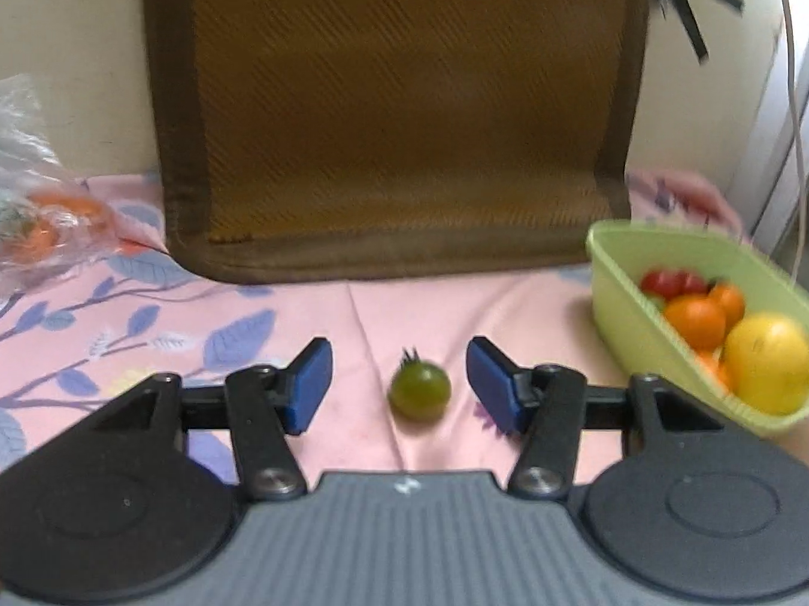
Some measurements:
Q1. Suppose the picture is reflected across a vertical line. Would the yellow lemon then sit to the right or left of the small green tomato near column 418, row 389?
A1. left

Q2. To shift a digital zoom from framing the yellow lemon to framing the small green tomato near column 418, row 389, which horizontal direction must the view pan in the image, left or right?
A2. left

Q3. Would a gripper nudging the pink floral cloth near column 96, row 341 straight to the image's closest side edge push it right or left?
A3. left

